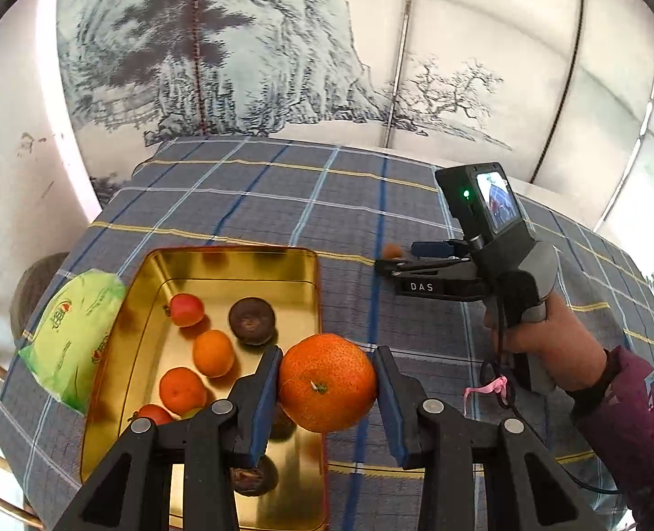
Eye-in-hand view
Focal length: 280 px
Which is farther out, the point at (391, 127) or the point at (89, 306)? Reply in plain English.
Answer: That's the point at (391, 127).
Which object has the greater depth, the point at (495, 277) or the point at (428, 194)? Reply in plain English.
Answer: The point at (428, 194) is further.
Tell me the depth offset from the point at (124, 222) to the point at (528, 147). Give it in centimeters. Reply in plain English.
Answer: The point at (528, 147) is farther by 27.2 cm.
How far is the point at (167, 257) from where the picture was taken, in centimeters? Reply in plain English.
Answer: 25.4 cm.
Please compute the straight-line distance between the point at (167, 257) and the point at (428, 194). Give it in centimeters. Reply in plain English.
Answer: That's roughly 41.3 cm.
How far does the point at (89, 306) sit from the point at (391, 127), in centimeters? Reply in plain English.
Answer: Best guess: 74.6 cm.
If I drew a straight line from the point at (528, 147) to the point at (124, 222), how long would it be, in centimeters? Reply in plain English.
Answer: Best guess: 100.2 cm.
